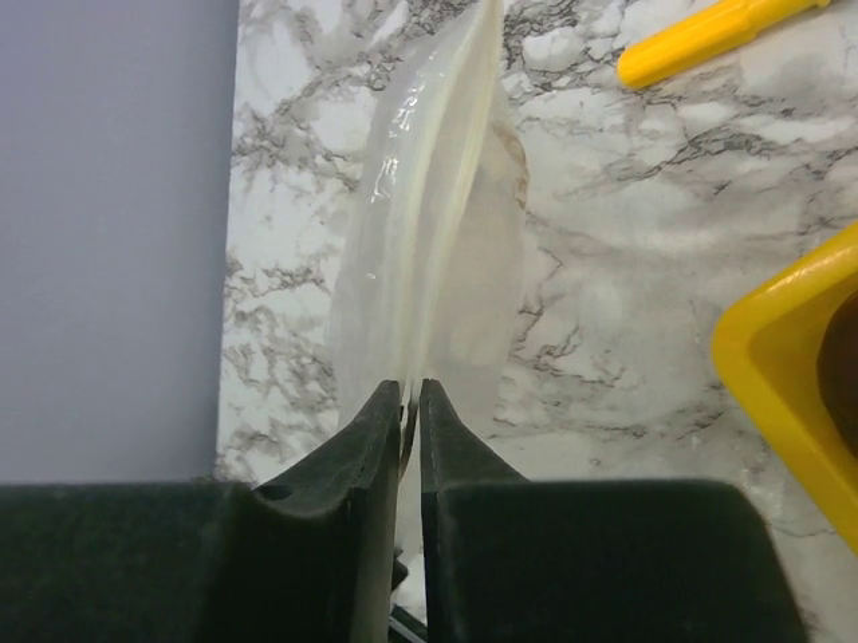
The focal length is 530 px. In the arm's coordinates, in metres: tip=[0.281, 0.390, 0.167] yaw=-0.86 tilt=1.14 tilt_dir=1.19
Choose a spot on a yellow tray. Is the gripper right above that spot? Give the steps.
Yellow tray: at (767, 340)
Going straight down, the gripper lands at: (638, 376)
Gap right in the image ≈ 0.068 m
Gap up in the image ≈ 0.014 m
Image right, in the arm's axes = (cos(yaw), sin(yaw)) = (cos(-0.86), sin(-0.86)) = (0.652, -0.758)
Image up, in the arm's axes = (-sin(yaw), cos(yaw)) = (0.758, 0.652)
Move = gap right * image right + gap up * image up = 0.068 * (0.652, -0.758) + 0.014 * (0.758, 0.652) = (0.055, -0.042) m
New position = tip + move = (0.281, 0.390) + (0.055, -0.042) = (0.336, 0.348) m
Distance to move = sqrt(0.055^2 + (-0.042)^2) = 0.069 m
Lined up (within 0.02 m)? 0.069 >= 0.02, so no
